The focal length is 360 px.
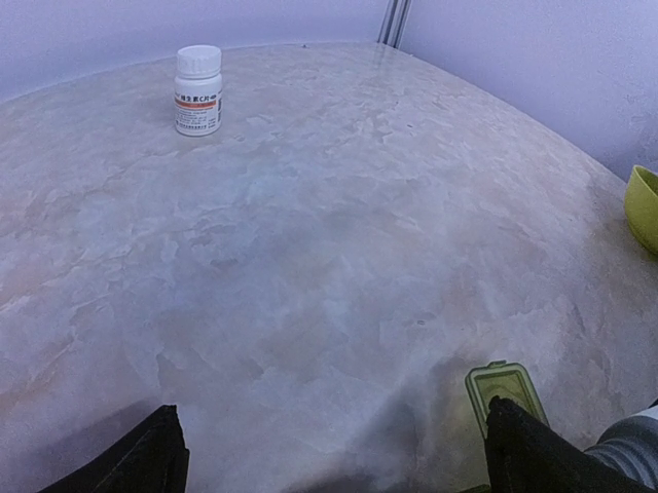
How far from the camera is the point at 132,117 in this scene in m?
0.24

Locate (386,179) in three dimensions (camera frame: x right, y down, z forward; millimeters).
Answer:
(37, -44, 233)

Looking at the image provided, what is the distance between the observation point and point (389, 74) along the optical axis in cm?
42.3

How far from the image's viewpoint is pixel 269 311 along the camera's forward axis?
145mm

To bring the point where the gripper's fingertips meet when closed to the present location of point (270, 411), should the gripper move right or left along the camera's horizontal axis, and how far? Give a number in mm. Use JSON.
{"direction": "left", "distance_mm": 22}

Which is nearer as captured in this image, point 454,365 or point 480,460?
point 480,460

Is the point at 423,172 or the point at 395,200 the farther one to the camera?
the point at 423,172

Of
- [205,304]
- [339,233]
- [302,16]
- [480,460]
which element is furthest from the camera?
[302,16]

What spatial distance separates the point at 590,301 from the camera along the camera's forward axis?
187 millimetres

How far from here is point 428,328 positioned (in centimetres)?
15.3

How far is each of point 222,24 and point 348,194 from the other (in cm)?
36.3

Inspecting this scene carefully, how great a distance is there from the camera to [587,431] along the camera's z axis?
0.12 m

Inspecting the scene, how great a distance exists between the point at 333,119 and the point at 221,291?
19.2 cm

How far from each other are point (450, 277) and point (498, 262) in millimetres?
40

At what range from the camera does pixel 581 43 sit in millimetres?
401

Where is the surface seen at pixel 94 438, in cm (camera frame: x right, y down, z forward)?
(-7.9, 6.4, 9.2)

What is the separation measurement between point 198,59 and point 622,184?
501 mm

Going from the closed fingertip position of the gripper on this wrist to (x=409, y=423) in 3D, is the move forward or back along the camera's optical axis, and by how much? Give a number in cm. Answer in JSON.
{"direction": "forward", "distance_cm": 2.5}

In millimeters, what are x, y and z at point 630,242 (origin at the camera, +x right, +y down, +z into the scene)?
(279, -4, 257)

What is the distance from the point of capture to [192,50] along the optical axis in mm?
202

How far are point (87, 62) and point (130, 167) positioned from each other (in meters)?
0.26

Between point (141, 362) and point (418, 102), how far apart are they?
36.1 cm

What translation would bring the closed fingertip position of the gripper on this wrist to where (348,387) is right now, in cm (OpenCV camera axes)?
(0.5, 0.1, 3.3)

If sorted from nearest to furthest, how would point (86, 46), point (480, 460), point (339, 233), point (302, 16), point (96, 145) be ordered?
point (480, 460), point (339, 233), point (96, 145), point (86, 46), point (302, 16)

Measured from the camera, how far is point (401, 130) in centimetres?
29.7

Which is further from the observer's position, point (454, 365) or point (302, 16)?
point (302, 16)

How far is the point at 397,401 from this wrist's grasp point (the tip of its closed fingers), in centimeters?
4.0
